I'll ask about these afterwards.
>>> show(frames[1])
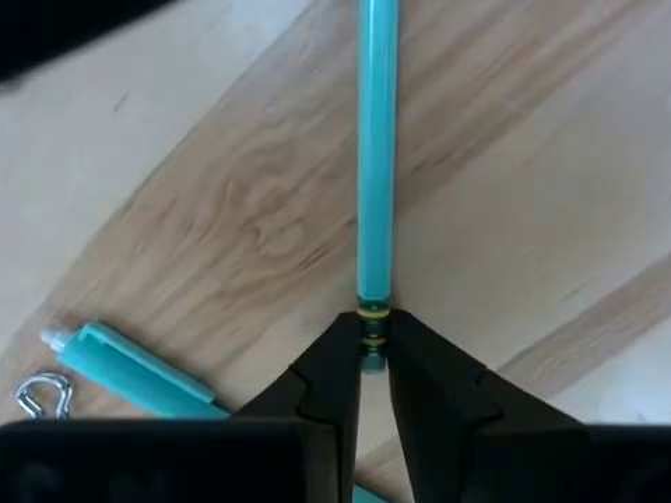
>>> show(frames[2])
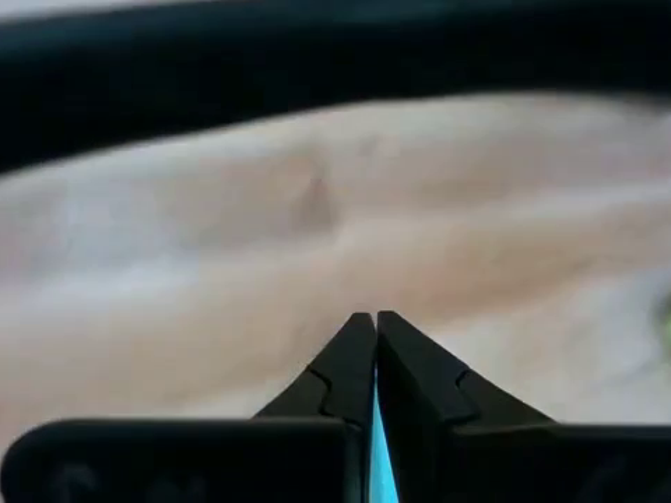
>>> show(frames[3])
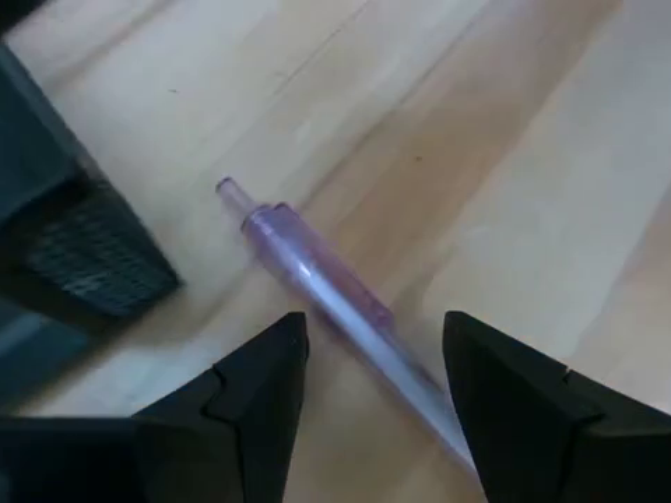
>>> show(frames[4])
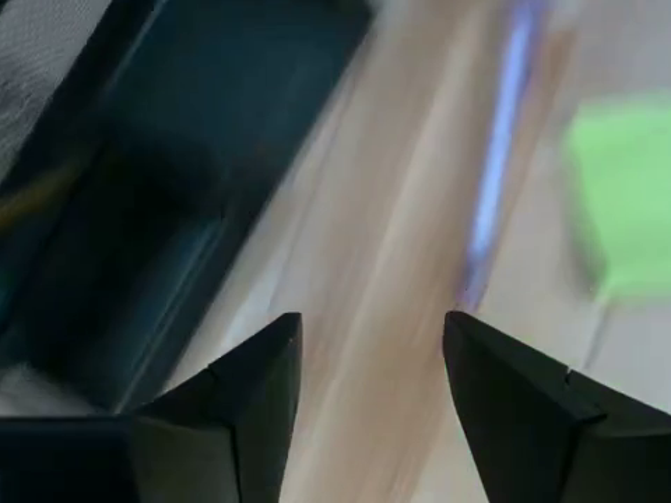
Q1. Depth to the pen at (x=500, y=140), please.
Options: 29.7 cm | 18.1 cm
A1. 18.1 cm

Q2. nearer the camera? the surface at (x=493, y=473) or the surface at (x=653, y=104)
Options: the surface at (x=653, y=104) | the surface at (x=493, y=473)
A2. the surface at (x=493, y=473)

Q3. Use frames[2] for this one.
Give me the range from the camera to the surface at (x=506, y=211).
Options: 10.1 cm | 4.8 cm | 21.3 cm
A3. 21.3 cm

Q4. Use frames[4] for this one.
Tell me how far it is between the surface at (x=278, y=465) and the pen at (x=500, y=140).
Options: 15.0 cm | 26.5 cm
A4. 15.0 cm

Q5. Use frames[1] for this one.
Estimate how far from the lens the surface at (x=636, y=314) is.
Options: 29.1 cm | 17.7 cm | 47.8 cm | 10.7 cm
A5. 10.7 cm

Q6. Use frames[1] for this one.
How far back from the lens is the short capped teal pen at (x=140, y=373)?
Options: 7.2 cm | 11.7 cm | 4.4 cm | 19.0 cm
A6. 11.7 cm

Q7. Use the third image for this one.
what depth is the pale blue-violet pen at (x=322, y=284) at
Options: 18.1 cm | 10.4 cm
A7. 10.4 cm

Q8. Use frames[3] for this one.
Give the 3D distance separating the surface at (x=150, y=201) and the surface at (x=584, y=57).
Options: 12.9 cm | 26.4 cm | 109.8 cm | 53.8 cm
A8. 12.9 cm

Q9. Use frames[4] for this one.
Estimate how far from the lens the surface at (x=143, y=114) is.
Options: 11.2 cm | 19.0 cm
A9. 19.0 cm

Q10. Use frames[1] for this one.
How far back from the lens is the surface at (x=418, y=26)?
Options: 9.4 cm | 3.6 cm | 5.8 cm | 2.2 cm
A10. 9.4 cm

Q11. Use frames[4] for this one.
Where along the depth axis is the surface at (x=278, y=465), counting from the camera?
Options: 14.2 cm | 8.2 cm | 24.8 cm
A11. 8.2 cm

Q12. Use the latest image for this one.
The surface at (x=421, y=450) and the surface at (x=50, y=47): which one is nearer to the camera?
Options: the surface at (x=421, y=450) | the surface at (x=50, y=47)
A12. the surface at (x=421, y=450)

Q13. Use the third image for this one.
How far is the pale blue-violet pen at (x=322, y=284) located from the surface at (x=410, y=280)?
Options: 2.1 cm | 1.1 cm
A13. 2.1 cm

